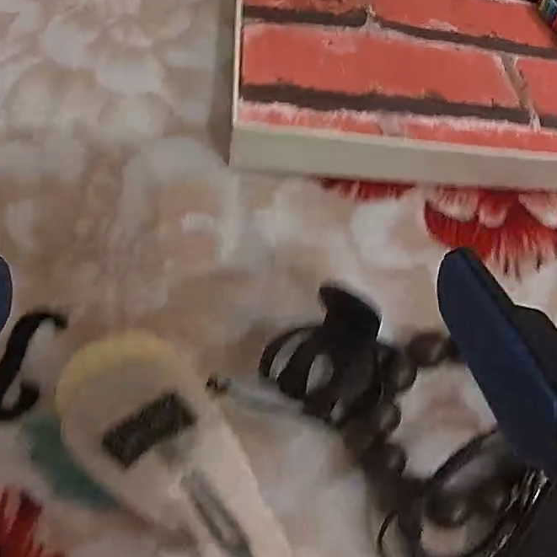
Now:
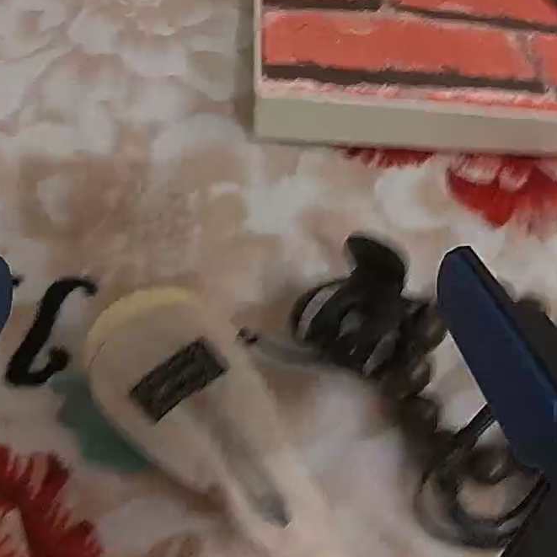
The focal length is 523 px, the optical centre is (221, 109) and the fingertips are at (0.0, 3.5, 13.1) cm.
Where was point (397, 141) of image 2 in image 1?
[376, 173]
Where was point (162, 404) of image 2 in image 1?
[132, 452]
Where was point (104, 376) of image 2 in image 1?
[74, 420]
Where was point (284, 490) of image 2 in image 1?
[250, 531]
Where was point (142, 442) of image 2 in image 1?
[112, 485]
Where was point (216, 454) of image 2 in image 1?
[184, 496]
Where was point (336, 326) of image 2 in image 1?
[305, 373]
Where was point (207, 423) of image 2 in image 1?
[176, 466]
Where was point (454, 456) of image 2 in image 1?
[417, 502]
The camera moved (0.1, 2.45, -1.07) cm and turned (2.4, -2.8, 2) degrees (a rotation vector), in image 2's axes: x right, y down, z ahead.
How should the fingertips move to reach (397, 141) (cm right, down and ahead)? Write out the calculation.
In image 1: (376, 173)
Lens distortion: small
Without the rotation = (376, 173) rotated by (-2.4, 2.8, -2) degrees = (408, 191)
Disparity in y = 191 − 141 = 50 px
Pixels from centre = 191 − 109 = 82 px
Depth = (focal length × move down − pixels from centre × move ahead) ÷ disparity = (523 × 2.45 − 82 × (-1.07)) ÷ 50 = (1281.35 − (-87.74)) ÷ 50 = 1369.09 ÷ 50 = 27.4 cm
Right of the camera ≈ 9.6 cm
Down from the camera ≈ 1.8 cm
From the fingertips = (right, down, depth) − fingertips = (9.6, 1.8, 27.4) − (0.0, 3.5, 13.1) = (9.6, -1.7, 14.3) cm
Between the fingers? no
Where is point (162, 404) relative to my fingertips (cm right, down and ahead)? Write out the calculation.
In image 1: (132, 452)
Lens distortion: too large to triangulate
Depth ≈ 15.5 cm
Right of the camera ≈ -2.0 cm
Down from the camera ≈ 9.9 cm
From the fingertips = (right, down, depth) − fingertips = (-2.0, 9.9, 15.5) − (0.0, 3.5, 13.1) = (-2.0, 6.4, 2.4) cm
Between the fingers? no
